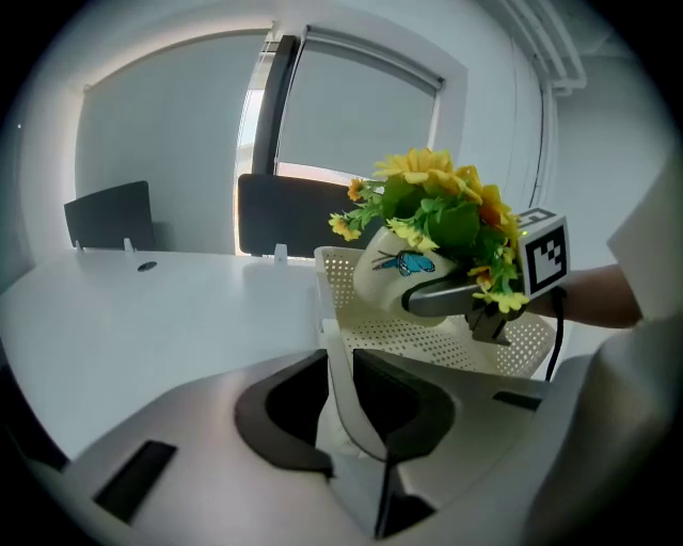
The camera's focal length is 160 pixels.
**Question:** Straight-line distance, the spot at column 264, row 341 to the spot at column 319, row 276?
1. 258 mm
2. 163 mm
**Answer:** 2. 163 mm

**Question:** How much distance lies between the spot at column 239, row 174 and the spot at column 324, row 311, point to point?
1. 379 mm
2. 113 mm
3. 693 mm
4. 207 mm
**Answer:** 3. 693 mm

**Question:** Does the spot at column 239, row 174 or the spot at column 324, row 311 sit farther from the camera?
1. the spot at column 324, row 311
2. the spot at column 239, row 174
**Answer:** 2. the spot at column 239, row 174

